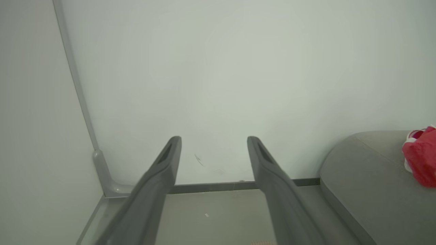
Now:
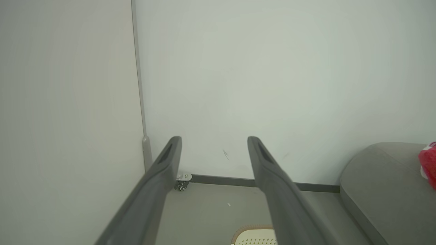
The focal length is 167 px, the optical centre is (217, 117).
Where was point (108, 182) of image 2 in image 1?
[44, 221]
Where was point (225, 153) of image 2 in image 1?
[197, 158]
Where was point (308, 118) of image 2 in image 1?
[285, 113]
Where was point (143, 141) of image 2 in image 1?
[95, 157]
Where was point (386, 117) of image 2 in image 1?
[363, 105]
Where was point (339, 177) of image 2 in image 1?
[318, 170]
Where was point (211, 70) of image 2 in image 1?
[169, 64]
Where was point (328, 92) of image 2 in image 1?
[305, 82]
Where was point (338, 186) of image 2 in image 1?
[318, 179]
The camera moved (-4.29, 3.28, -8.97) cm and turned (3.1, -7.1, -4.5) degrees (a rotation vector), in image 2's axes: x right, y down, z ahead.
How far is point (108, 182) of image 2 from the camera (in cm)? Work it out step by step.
In image 1: (44, 221)
Lens distortion: too large to triangulate
Estimated depth ≈ 44.4 cm
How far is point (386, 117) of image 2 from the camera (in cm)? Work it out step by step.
In image 1: (363, 105)
Lens distortion: too large to triangulate
Estimated depth ≈ 62.1 cm
